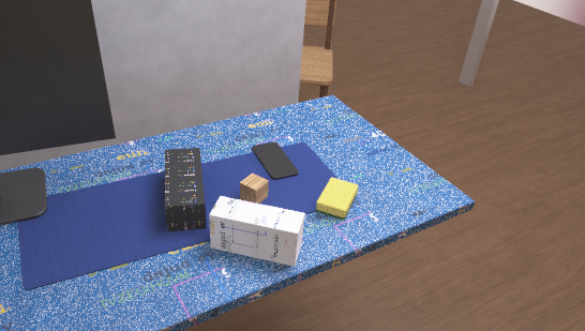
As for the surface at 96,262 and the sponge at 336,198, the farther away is the sponge at 336,198.
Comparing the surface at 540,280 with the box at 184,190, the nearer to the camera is the box at 184,190.
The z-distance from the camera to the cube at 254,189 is 101.6 cm.
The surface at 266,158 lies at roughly 117.4 cm from the camera.
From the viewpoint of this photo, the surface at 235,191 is 107.6 cm away.
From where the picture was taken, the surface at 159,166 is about 113.6 cm away.
